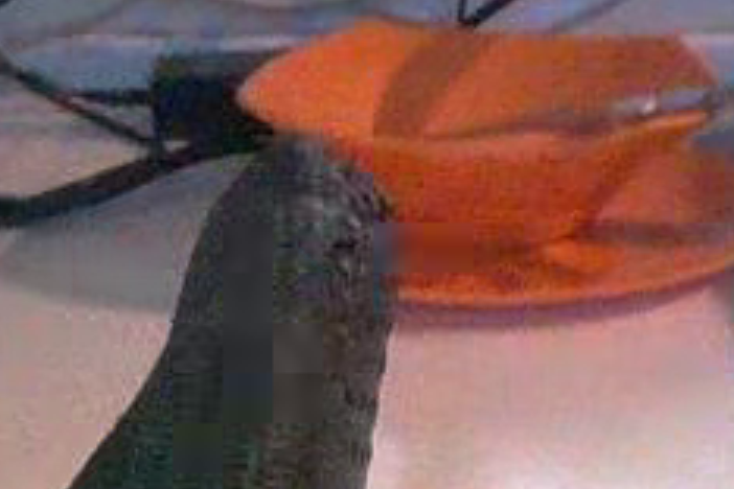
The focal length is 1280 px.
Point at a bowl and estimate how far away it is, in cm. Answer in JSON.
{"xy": [387, 86], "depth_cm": 56.3}
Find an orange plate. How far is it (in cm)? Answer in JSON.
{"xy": [694, 217], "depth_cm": 52.2}
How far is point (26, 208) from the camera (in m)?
0.518
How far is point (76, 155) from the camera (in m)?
0.596
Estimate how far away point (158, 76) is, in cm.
62.5
